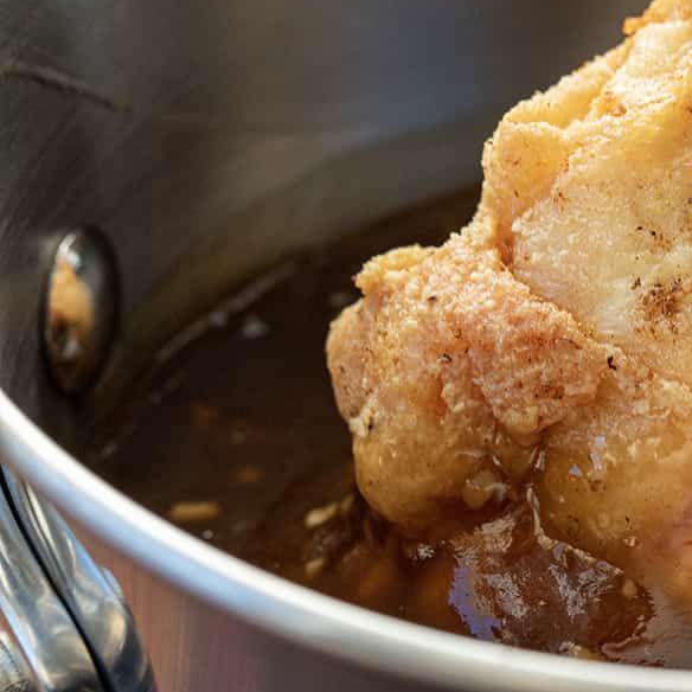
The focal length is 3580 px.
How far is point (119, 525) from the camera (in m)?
0.251
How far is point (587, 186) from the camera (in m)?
0.300
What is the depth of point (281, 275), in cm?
36.9
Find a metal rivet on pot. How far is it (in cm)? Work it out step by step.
Position in the image: (79, 309)
Endpoints: (70, 395), (87, 230)
Size in the image = √((87 − 70)² + (395 − 230)²) = 166 px
Actual size ≈ 1.6 cm
Distance = focal length × actual size / size in the image = 3580 × 1.6 / 166 = 34.5 cm
